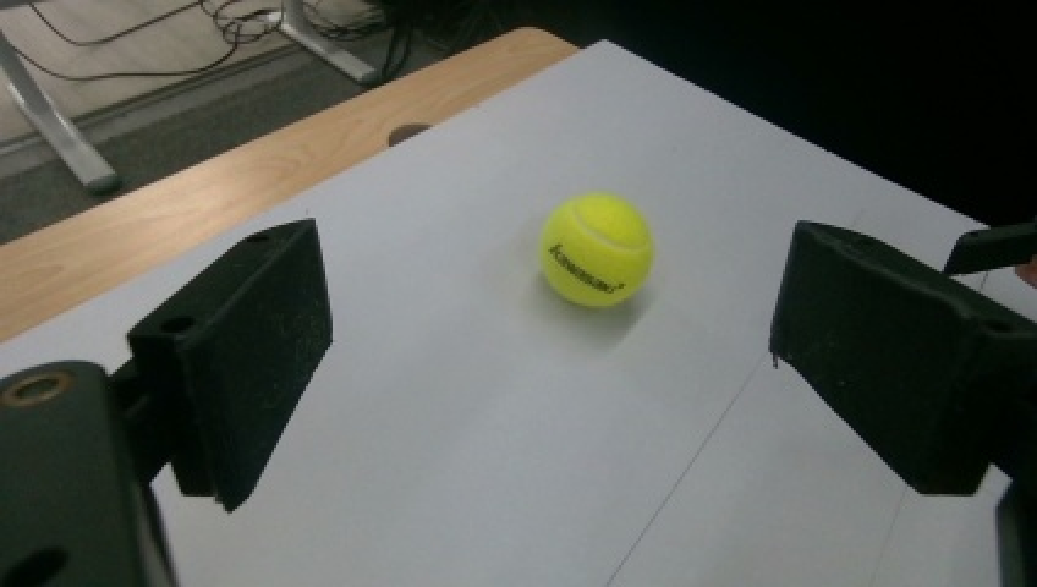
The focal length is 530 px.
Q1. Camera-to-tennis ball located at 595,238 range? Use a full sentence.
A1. Measured from the camera, the tennis ball located at 595,238 is 283 millimeters away.

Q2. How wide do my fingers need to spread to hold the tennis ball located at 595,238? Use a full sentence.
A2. A gripper closing on the tennis ball located at 595,238 needs an opening of about 63 millimeters.

